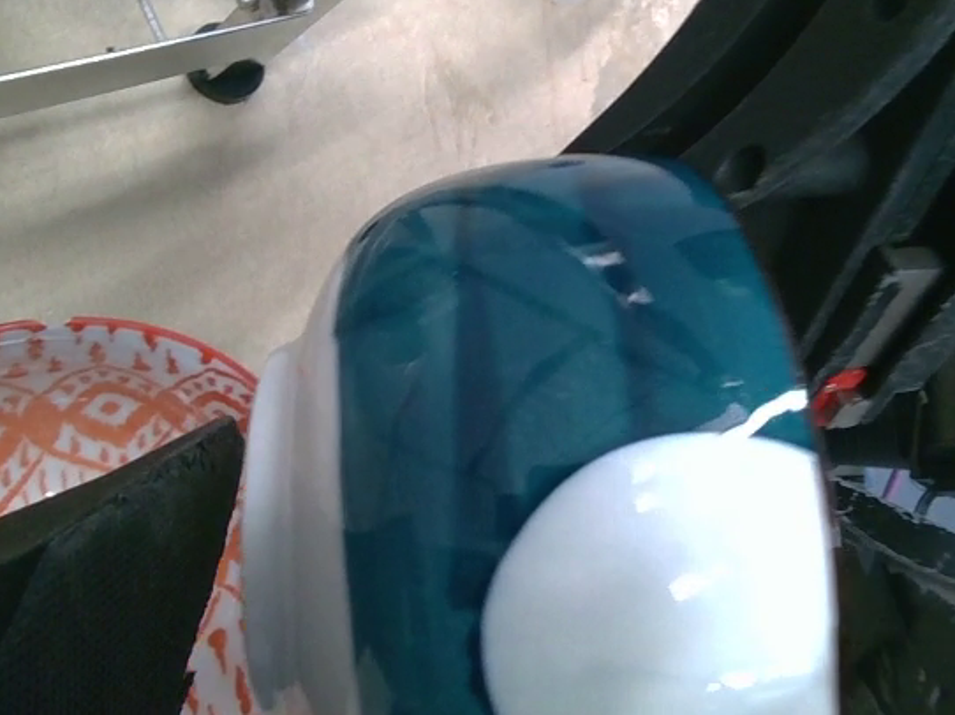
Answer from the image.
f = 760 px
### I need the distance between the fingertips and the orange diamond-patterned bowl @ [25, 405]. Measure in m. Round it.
0.11 m.

